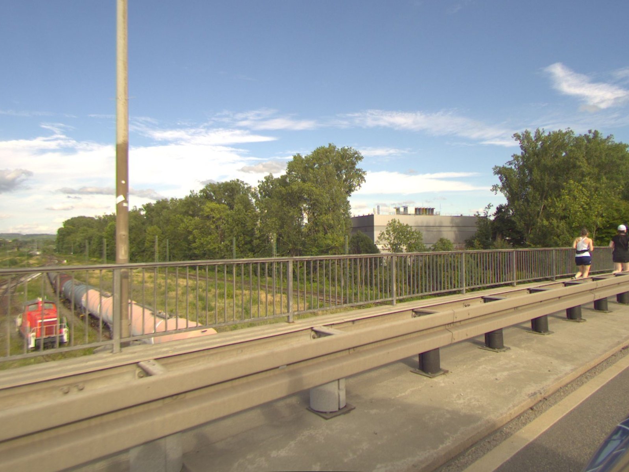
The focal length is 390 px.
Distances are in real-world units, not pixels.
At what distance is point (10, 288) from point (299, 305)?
5001 cm

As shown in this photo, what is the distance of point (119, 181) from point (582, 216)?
227 ft

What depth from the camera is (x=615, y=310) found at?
7.08m

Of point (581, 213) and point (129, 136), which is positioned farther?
point (581, 213)

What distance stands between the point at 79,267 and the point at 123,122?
70.3 inches

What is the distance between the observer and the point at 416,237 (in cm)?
7029

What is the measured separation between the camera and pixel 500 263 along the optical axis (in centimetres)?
1014

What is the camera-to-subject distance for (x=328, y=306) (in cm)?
5188

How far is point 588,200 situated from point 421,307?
33.6m

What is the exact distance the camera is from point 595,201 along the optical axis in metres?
60.9

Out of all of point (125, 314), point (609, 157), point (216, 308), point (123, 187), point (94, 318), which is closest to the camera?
point (123, 187)

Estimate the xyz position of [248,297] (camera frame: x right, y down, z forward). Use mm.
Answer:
(-10397, 9274, 61332)

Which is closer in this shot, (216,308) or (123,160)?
(123,160)

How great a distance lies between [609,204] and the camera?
2366 inches

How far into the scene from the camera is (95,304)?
44.3 metres

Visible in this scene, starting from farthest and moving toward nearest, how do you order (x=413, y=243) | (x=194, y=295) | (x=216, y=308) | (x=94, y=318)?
(x=413, y=243), (x=194, y=295), (x=216, y=308), (x=94, y=318)

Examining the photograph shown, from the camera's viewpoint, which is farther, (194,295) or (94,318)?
(194,295)

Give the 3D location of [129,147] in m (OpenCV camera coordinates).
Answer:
(-2.31, -1.06, 4.86)

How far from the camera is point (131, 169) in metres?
4.90

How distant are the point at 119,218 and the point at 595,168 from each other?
305 ft

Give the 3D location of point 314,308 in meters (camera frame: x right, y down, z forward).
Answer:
(-0.04, 9.05, 50.52)

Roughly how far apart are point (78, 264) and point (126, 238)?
0.67 m

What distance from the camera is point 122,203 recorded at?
4.82 meters
